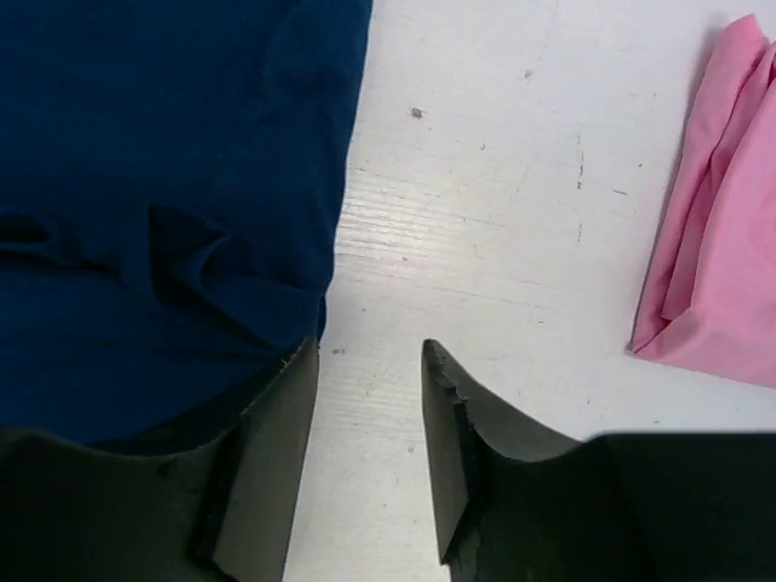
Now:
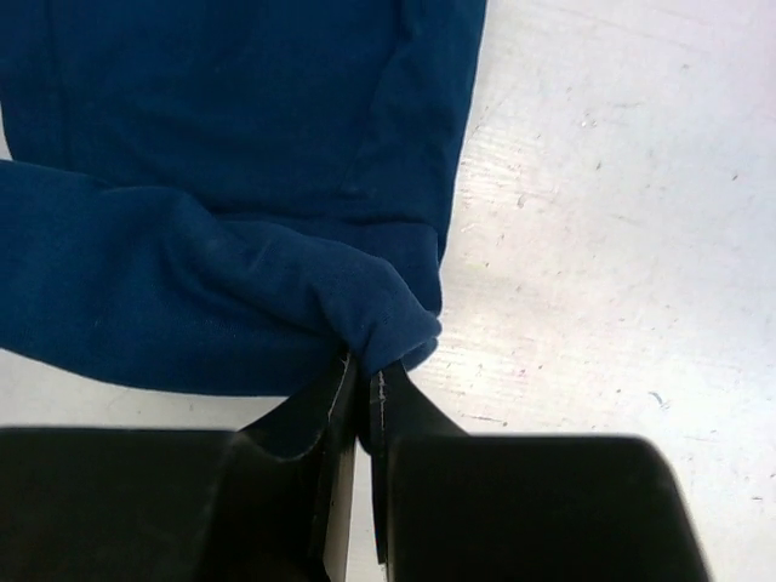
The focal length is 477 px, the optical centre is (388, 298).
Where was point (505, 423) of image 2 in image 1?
out of view
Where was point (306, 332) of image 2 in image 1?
moved
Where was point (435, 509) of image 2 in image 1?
on the gripper
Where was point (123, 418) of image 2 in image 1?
out of view
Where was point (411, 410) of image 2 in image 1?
on the gripper
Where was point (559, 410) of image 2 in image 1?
out of view
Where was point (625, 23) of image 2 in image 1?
[489, 294]
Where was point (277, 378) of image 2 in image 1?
moved
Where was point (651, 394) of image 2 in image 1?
out of view
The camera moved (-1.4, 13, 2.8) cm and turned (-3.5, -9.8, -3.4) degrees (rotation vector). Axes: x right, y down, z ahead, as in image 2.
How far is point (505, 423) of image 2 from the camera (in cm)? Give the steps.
Match in image 1: out of view, so can't triangulate
Depth ≈ 28.8 cm
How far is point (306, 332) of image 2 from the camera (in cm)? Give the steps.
Match in image 1: it moved, so can't triangulate
Depth ≈ 14.4 cm
